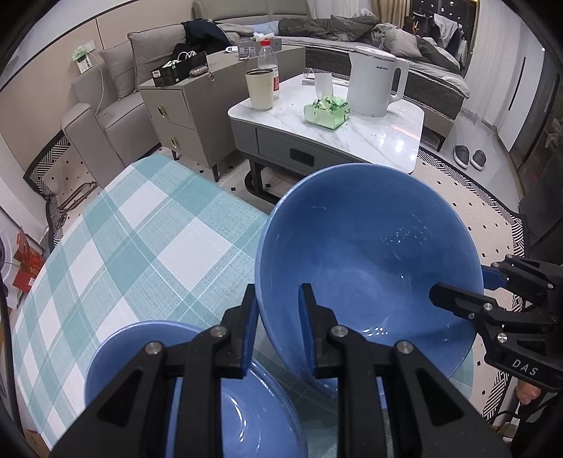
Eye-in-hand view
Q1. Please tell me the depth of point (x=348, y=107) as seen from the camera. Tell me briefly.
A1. The camera is separated from point (x=348, y=107) by 0.536 m.

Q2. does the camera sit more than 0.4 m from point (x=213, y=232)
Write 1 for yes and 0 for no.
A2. 0

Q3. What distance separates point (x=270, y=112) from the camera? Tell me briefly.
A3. Looking through the camera, point (x=270, y=112) is about 0.599 m away.

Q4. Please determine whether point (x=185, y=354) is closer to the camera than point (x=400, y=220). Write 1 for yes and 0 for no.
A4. 1

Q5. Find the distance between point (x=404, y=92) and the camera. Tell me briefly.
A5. Looking through the camera, point (x=404, y=92) is about 0.970 m away.

